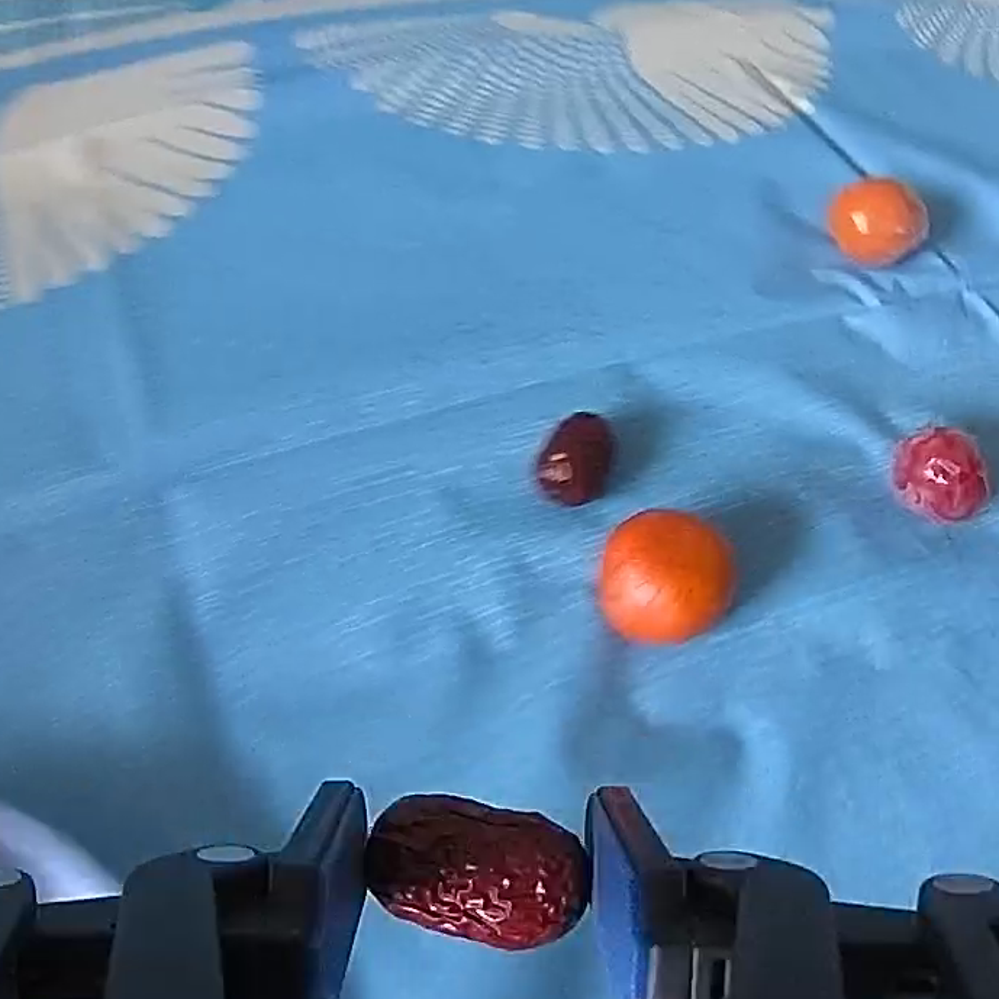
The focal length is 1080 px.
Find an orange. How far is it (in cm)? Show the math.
Location: (670, 577)
Opposite edges: (599, 577), (735, 577)
Span in pixels = 735 - 599 = 136 px
Actual span ~ 3.5 cm
Depth = focal length * actual span / span in pixels = 1080 * 3.5 / 136 = 27.8 cm
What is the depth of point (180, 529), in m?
0.304
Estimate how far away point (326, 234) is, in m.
0.381
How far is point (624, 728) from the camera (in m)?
0.269
